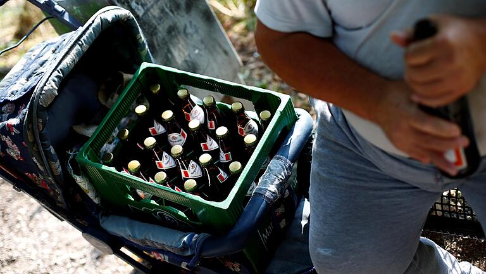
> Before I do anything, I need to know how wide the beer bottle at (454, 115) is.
0.2 feet
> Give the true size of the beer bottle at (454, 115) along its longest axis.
0.8 feet
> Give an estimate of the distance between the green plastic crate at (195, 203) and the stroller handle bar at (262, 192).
0.4 feet
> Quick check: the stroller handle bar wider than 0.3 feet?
no
